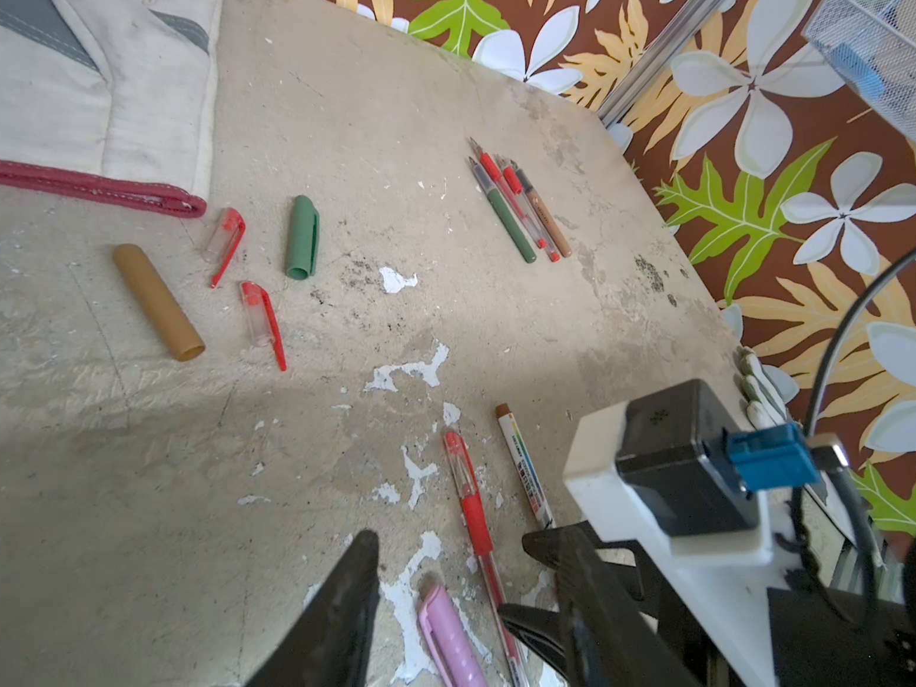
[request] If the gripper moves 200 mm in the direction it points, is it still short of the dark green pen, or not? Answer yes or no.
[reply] yes
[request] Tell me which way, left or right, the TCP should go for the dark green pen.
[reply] right
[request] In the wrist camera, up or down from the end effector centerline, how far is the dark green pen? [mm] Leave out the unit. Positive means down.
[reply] -28
